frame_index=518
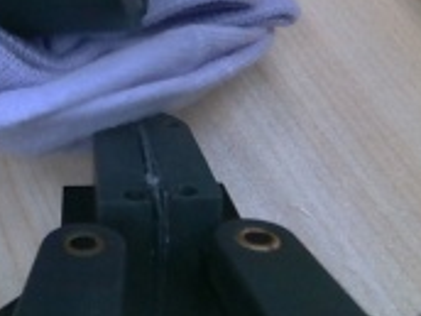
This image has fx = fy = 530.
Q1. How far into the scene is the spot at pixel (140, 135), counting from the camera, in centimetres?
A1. 8.7

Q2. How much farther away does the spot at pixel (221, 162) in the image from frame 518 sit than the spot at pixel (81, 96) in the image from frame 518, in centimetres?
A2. 3.8

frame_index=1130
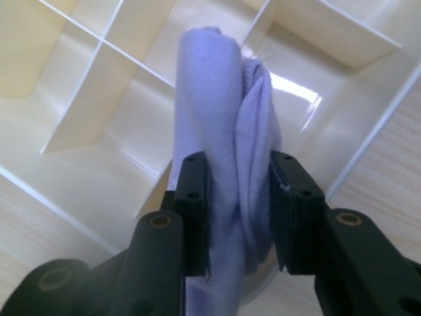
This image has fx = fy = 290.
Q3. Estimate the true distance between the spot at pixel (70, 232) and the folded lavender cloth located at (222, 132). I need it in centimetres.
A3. 16.0

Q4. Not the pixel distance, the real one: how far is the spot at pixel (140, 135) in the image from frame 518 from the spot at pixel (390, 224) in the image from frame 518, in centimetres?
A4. 6.1

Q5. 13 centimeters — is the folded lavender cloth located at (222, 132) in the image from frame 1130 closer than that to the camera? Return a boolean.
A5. True

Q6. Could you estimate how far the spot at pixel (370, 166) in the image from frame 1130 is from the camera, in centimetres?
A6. 16.8

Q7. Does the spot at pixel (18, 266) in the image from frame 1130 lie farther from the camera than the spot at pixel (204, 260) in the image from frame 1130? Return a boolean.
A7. True

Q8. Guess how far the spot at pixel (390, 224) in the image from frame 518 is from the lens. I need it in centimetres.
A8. 12.2

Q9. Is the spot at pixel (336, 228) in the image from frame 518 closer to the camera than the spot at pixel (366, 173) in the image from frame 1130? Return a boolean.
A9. True

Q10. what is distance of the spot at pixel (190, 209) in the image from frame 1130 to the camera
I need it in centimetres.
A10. 7.3

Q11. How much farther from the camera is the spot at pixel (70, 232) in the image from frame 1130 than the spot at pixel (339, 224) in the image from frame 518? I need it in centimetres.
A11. 8.1

